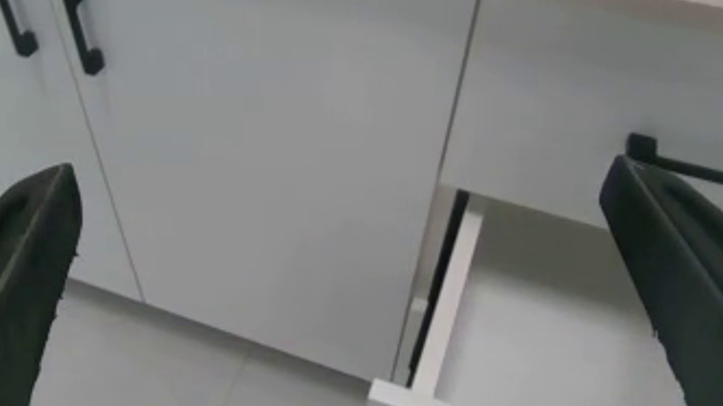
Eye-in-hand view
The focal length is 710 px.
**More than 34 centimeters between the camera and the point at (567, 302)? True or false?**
True.

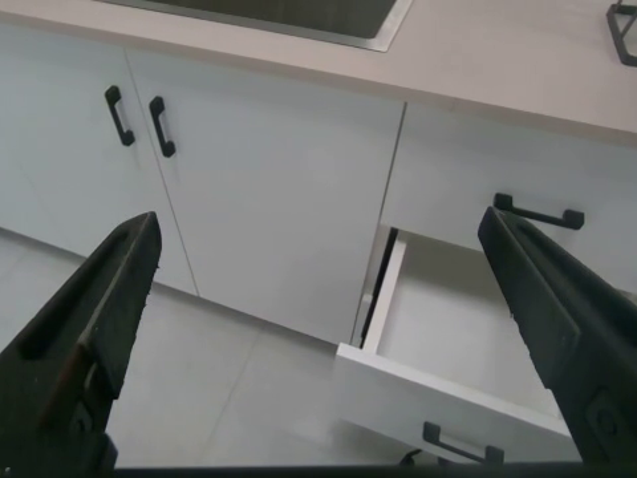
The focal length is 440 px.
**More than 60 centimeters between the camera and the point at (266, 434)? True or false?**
True.

